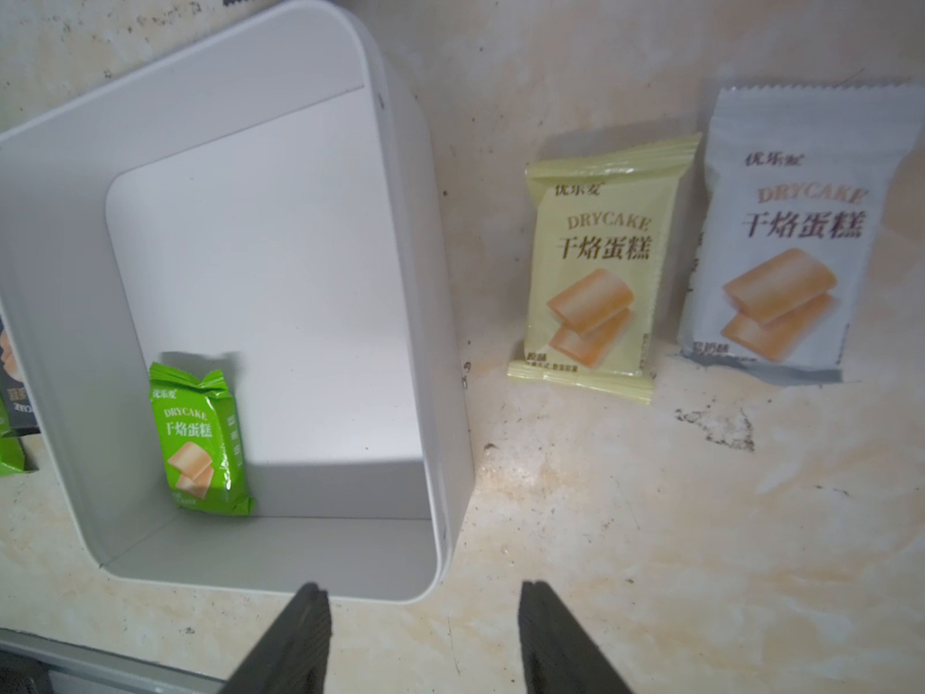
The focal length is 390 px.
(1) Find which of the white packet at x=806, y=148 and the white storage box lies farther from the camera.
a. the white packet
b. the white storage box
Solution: b
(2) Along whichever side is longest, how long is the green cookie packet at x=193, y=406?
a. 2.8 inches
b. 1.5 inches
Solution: a
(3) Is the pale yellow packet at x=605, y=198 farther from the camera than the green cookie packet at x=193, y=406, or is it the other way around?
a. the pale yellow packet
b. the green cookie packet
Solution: b
